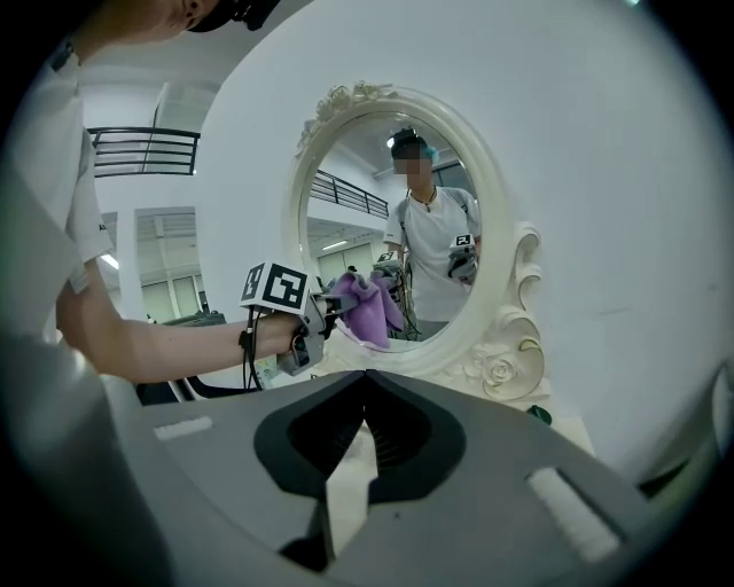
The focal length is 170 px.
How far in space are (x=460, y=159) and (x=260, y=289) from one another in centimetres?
36.6

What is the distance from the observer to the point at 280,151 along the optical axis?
43.3 cm

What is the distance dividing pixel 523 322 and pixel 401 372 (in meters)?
0.258

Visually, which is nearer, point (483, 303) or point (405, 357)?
point (483, 303)

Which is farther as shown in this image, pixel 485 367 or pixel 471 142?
pixel 485 367

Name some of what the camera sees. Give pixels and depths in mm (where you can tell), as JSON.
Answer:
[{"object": "cloth", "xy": [371, 306], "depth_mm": 342}, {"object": "mirror", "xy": [505, 343]}]

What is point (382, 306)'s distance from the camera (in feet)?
1.166

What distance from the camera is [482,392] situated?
0.883 feet

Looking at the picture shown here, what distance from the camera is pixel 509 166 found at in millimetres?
185

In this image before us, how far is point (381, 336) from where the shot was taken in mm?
337

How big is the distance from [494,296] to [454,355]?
130 mm

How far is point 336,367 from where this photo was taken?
47.7cm

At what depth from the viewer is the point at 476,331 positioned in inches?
10.24

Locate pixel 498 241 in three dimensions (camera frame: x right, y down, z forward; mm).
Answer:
(197, -71, 219)

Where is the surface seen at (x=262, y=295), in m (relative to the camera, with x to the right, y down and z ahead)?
(-0.126, 0.008, 0.189)

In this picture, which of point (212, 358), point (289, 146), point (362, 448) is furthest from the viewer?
point (289, 146)

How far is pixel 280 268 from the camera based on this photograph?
0.693 ft

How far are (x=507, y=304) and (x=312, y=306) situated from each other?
0.298m
